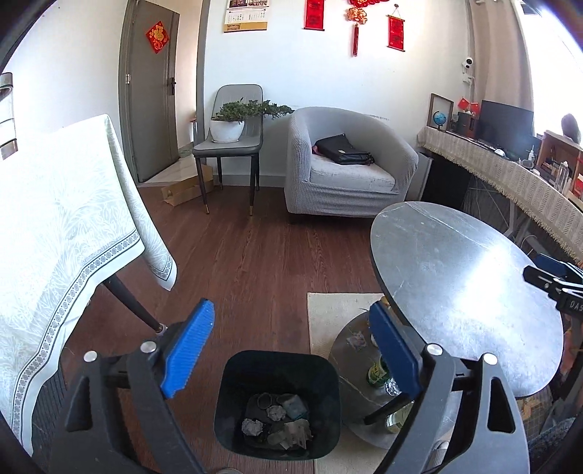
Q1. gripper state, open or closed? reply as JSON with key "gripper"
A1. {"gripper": "open"}

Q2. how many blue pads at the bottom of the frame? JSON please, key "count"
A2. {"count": 2}

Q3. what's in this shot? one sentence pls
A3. A living space with a dark wood floor, an armchair, a chair holding a potted plant, a round-edged table and a black bin on the floor.

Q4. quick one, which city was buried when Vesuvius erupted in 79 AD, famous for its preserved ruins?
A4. Pompeii

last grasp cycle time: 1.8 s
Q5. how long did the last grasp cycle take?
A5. The last grasp cycle took 1.8 s.

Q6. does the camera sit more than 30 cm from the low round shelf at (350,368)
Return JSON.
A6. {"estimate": true}

